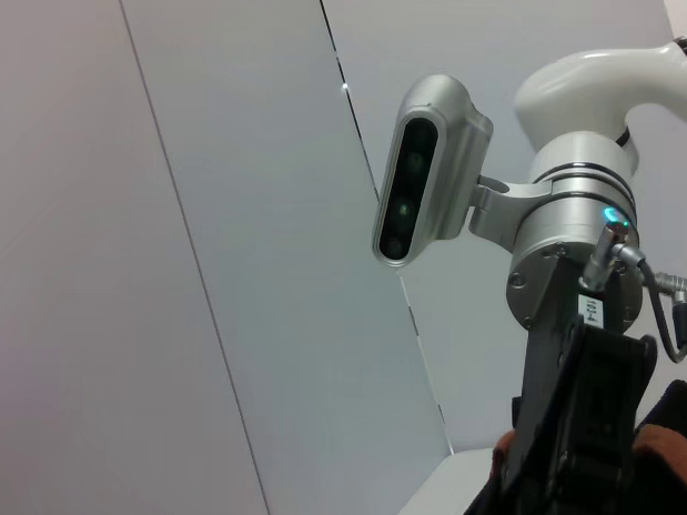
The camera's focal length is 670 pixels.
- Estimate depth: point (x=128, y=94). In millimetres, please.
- That's 576 millimetres.
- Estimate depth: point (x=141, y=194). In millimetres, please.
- That's 560 millimetres.
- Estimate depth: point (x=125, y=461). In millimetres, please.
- That's 481 millimetres.
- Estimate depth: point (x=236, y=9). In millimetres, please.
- That's 758 millimetres.
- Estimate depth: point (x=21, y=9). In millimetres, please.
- That's 504 millimetres.
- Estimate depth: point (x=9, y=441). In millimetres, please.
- That's 414 millimetres.
